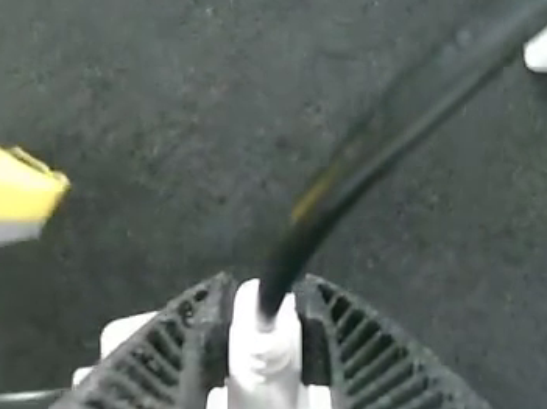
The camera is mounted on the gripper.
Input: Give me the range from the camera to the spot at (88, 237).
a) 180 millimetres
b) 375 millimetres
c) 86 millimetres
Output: a)
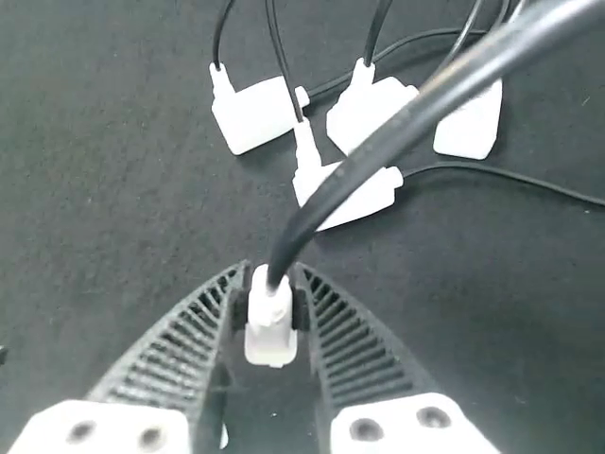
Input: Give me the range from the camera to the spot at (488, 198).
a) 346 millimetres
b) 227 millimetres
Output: b)
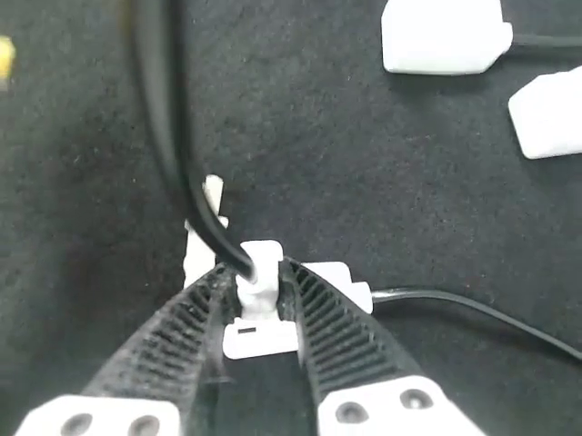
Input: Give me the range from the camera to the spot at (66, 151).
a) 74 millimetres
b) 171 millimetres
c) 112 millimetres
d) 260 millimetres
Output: b)
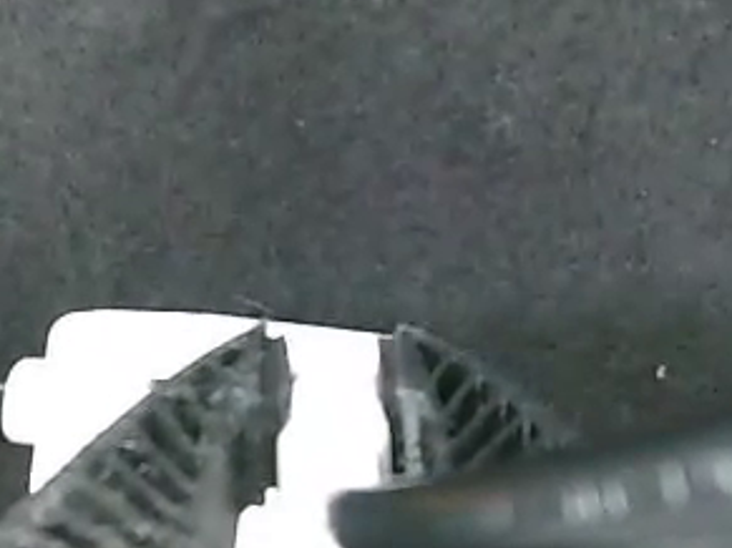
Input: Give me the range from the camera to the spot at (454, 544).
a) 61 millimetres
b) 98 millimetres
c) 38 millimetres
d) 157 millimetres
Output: b)
